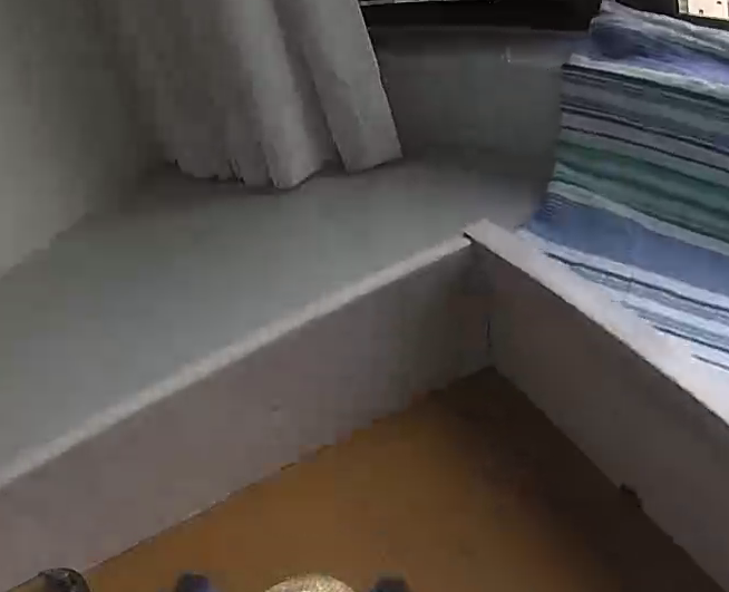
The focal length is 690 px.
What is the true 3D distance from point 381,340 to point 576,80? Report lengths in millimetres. 340 mm
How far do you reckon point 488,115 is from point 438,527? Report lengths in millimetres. 468 mm
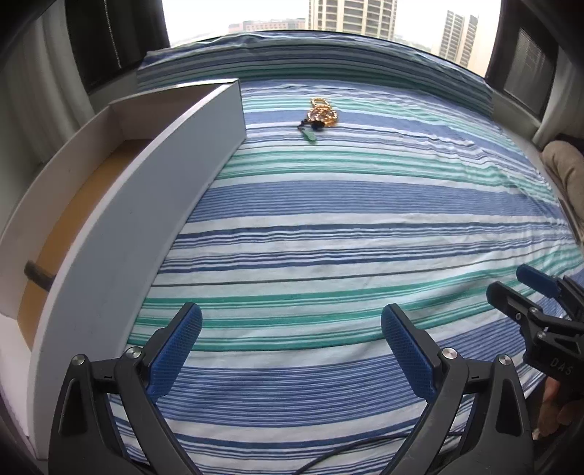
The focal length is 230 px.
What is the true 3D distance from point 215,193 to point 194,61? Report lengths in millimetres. 494 mm
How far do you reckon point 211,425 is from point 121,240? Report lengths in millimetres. 169 mm
